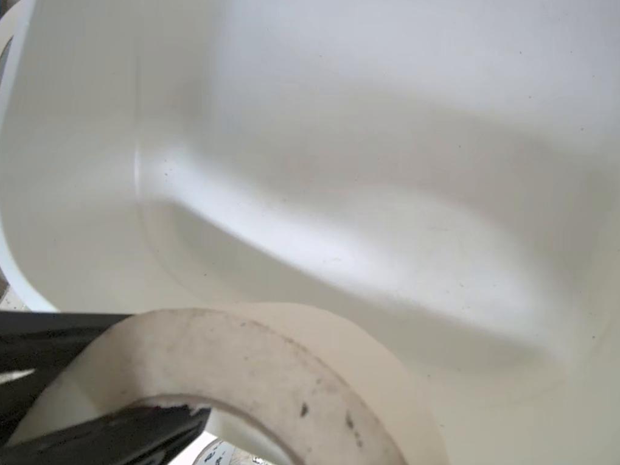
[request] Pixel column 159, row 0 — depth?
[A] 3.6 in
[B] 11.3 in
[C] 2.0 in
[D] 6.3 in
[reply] B
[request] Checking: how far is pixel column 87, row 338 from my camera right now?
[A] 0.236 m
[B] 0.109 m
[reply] B
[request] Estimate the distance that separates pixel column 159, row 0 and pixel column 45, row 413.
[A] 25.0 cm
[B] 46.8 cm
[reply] A
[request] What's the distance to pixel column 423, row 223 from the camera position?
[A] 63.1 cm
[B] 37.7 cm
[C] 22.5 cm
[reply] C
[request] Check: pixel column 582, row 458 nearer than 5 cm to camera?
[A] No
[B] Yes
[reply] A
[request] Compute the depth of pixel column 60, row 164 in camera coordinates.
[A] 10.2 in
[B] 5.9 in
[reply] A
